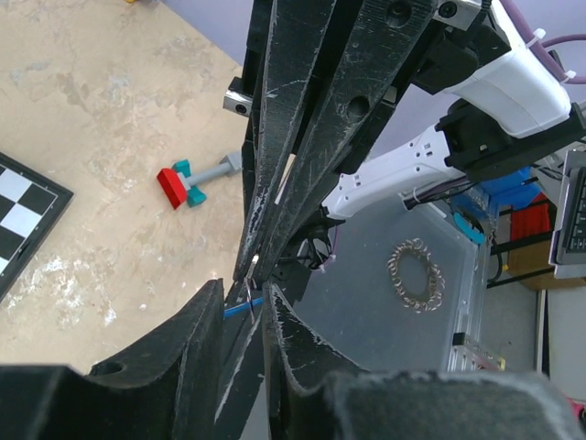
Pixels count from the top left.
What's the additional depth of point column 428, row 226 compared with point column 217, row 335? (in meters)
roughly 0.848m

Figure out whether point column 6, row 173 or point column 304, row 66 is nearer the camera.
point column 304, row 66

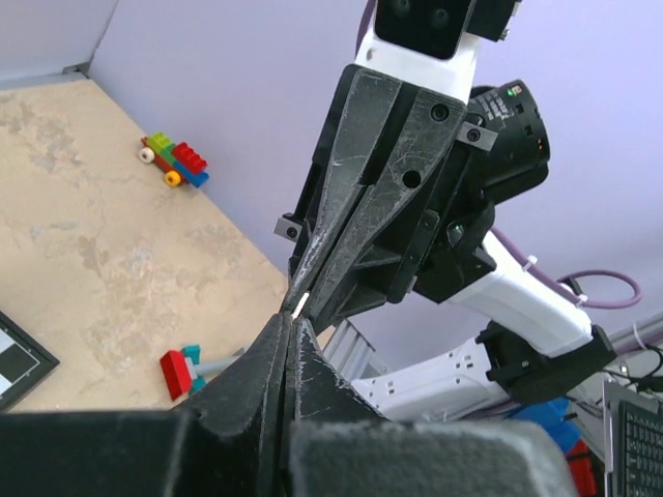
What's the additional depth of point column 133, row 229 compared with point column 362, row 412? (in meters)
roughly 0.648m

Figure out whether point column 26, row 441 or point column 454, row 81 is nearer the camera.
point column 26, row 441

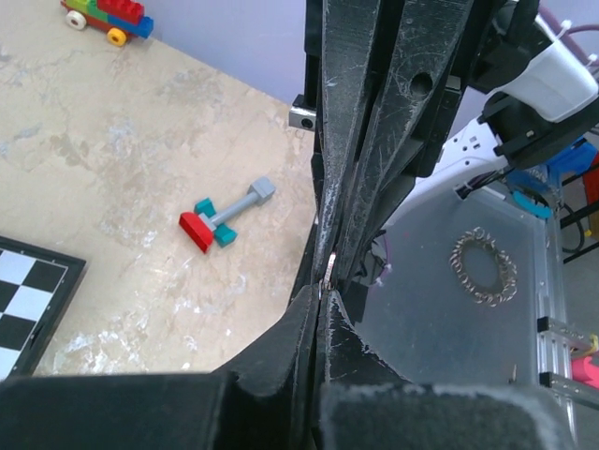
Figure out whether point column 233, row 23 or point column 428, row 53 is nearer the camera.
point column 428, row 53

